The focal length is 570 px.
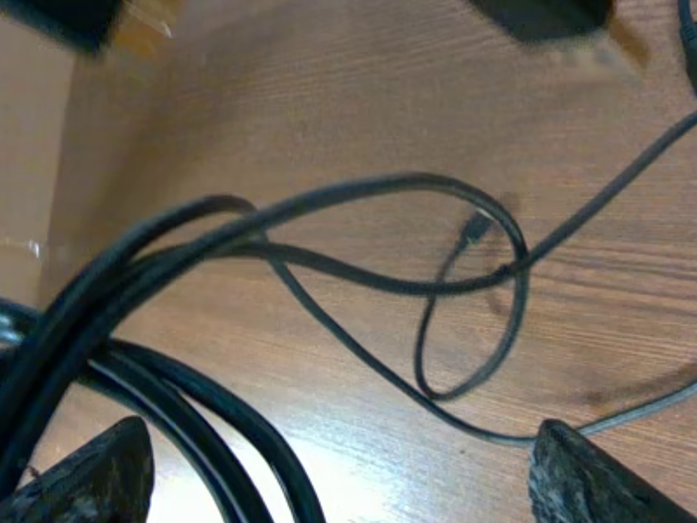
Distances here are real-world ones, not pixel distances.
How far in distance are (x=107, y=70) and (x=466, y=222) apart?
659mm

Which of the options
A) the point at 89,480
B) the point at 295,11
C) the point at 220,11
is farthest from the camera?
the point at 220,11

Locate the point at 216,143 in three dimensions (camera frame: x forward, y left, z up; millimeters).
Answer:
(611, 143, 128)

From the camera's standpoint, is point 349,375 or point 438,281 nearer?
point 438,281

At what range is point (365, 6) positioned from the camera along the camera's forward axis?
0.489 meters

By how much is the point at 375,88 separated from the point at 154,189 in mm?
346

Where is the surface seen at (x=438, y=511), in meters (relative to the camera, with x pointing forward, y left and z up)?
(0.387, -0.061, -0.170)

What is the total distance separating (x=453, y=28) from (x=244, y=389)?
14.24 inches

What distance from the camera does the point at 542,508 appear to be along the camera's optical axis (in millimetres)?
89

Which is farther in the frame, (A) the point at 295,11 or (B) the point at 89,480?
(A) the point at 295,11

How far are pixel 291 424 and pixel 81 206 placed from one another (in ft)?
1.727

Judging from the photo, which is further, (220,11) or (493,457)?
(220,11)

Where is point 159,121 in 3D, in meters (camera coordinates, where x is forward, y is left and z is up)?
(0.698, 0.236, 0.175)

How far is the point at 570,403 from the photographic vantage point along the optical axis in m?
0.338

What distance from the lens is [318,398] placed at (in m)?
0.471

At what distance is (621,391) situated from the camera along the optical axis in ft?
1.051

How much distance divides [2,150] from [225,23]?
17.39 inches

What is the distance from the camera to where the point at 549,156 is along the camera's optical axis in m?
0.363

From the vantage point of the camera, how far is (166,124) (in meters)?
0.687

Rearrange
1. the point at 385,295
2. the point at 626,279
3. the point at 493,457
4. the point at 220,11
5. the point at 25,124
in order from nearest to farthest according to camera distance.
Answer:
the point at 626,279 → the point at 493,457 → the point at 385,295 → the point at 220,11 → the point at 25,124

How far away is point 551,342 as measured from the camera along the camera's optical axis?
349 millimetres

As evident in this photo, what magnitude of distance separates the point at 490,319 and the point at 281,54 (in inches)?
13.45

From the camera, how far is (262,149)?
0.557m
